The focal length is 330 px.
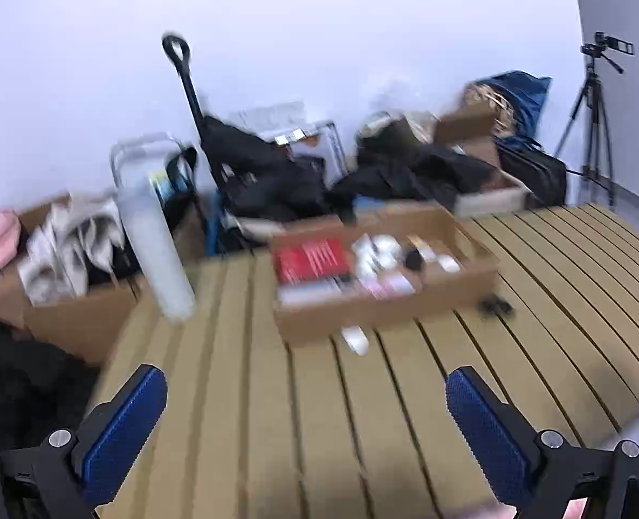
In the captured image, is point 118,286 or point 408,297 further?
point 118,286

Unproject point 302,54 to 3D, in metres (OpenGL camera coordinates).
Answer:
(-0.048, 0.676, -0.944)

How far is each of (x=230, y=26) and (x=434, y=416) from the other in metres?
1.162

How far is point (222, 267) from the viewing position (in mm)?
631

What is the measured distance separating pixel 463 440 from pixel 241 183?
751mm

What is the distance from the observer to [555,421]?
10.33 inches

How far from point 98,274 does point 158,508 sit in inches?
22.54

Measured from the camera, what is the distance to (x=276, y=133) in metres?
1.068

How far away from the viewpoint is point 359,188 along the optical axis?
0.931 m

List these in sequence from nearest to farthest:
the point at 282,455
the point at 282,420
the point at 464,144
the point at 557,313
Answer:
the point at 282,455
the point at 282,420
the point at 557,313
the point at 464,144

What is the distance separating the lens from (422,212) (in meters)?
0.583

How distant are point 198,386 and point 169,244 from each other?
21.1 centimetres

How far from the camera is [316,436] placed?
310mm

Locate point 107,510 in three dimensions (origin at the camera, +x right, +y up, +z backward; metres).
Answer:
(-0.227, -0.271, -0.224)

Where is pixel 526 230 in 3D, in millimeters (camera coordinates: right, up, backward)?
(436, 63, -599)

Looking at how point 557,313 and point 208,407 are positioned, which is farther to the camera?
point 557,313

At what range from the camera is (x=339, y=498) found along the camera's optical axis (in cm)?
24.7

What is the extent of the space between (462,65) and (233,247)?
1.018m

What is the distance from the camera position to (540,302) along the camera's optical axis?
0.423m

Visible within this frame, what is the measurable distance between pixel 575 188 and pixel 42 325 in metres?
1.933

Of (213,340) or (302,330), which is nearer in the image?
(302,330)

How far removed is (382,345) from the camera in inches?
16.05

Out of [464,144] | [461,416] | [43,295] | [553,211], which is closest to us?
[461,416]
